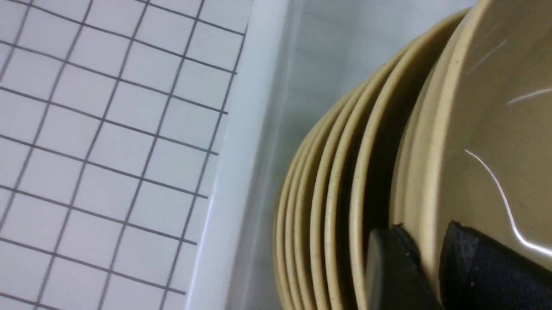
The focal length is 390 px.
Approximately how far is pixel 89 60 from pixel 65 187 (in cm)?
11.8

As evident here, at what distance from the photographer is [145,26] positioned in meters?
0.37

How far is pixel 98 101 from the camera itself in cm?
35.3

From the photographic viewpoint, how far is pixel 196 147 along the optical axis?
1.156 ft

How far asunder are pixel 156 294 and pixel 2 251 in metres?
0.13

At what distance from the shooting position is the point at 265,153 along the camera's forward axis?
22.5 centimetres

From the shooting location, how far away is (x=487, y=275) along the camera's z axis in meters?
0.09

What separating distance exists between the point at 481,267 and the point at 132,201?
29.8 cm

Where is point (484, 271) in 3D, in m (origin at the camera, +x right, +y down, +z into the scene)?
(0.050, 0.027, 0.095)

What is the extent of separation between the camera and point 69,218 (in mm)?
329

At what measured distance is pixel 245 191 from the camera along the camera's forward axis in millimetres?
212

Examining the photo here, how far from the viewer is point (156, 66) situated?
0.37 m

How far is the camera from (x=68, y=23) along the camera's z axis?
1.196ft

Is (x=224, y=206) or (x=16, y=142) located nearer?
(x=224, y=206)

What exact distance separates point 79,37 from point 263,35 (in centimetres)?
22.7

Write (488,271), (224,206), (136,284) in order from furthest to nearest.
(136,284), (224,206), (488,271)

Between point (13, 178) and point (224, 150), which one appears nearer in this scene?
point (224, 150)

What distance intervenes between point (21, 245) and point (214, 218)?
0.22 meters

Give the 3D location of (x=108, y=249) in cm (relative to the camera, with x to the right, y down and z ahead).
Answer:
(-14.2, 7.5, 32.7)

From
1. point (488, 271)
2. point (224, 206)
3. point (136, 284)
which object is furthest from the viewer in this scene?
point (136, 284)

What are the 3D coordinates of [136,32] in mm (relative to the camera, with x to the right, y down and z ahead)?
(-134, -121, 371)

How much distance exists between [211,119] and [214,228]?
17.7 centimetres

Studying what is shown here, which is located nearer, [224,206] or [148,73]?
[224,206]
